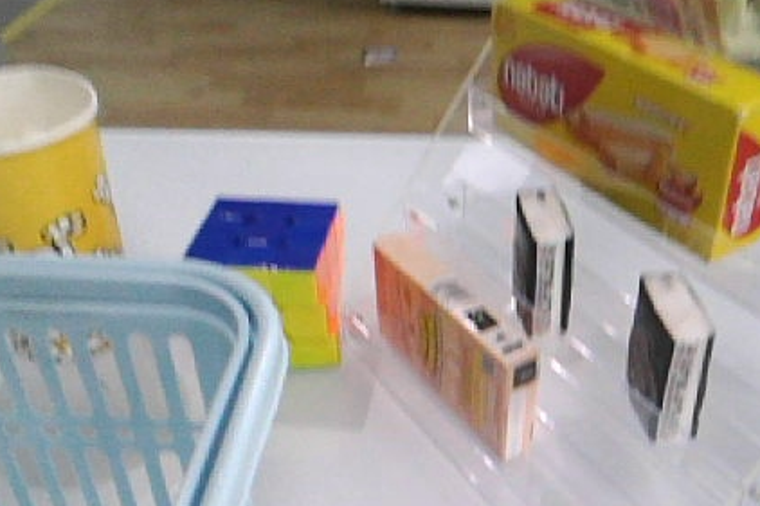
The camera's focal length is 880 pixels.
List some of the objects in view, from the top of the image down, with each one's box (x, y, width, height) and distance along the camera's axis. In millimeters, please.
black and white box: [513, 187, 62, 150]; 481 mm
blue and yellow cube: [187, 196, 157, 171]; 571 mm
orange small box: [375, 232, 163, 229]; 518 mm
black and white box: [627, 272, 88, 171]; 414 mm

